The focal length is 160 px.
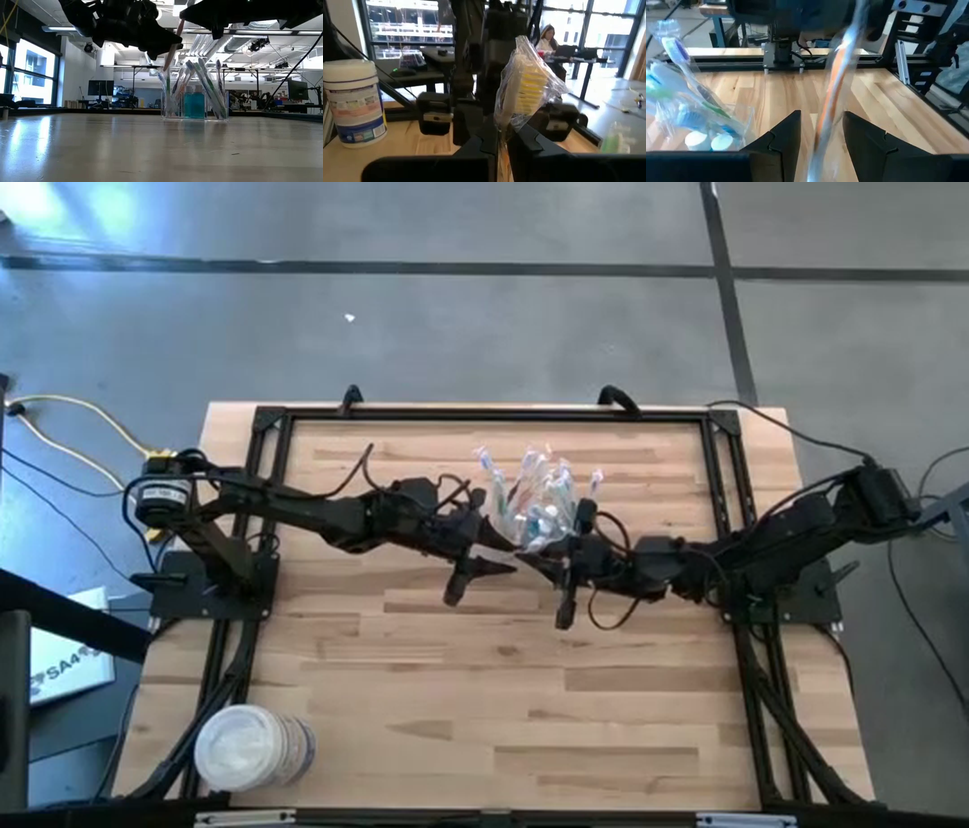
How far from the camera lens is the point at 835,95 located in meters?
0.084

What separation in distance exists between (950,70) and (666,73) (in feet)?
8.391

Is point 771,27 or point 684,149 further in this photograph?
point 771,27

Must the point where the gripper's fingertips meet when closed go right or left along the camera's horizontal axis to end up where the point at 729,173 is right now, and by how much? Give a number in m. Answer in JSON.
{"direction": "left", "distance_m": 0.027}

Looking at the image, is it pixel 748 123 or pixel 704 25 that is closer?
pixel 748 123

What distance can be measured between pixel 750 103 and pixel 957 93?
2367 millimetres

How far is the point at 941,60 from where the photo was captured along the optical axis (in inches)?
24.19

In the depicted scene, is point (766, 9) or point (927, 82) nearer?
point (766, 9)

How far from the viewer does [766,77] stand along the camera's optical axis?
475 millimetres

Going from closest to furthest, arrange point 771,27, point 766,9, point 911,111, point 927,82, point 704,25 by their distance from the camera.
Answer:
point 766,9, point 911,111, point 771,27, point 927,82, point 704,25

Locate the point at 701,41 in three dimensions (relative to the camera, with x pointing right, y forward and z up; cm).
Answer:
(-181.9, 275.6, 86.4)

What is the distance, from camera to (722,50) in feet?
1.945

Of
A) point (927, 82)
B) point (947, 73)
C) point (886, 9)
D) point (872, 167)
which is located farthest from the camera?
point (947, 73)

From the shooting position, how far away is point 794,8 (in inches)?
5.08

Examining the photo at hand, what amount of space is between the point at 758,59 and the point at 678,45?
0.354m

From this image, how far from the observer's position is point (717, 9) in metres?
1.242

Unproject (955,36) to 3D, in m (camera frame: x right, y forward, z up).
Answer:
(0.515, 0.569, 0.196)

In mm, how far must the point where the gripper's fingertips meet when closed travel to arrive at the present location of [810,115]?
255

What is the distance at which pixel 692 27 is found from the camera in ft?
10.632

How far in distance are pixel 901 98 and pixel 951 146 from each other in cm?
15.5

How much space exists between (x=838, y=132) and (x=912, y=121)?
18.3cm

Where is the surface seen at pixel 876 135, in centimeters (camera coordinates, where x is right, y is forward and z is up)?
(3.0, 7.2, -1.9)

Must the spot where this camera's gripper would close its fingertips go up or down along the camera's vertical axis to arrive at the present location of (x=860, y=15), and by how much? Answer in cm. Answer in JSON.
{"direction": "up", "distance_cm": 5.3}

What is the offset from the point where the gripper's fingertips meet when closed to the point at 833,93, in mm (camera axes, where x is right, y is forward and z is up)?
(3, -25, 19)

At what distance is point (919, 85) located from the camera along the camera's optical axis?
0.651m

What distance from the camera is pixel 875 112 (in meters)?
0.388

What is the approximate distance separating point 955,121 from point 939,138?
0.306ft
